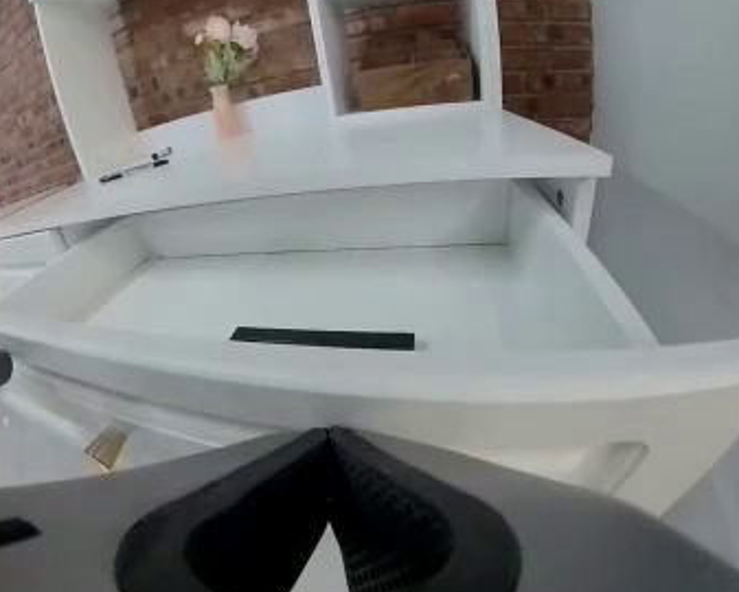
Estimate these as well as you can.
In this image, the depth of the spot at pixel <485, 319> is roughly 0.261m.
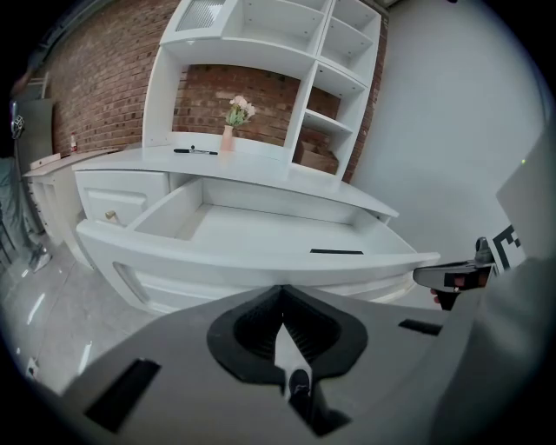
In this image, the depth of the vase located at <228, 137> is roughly 0.591m.
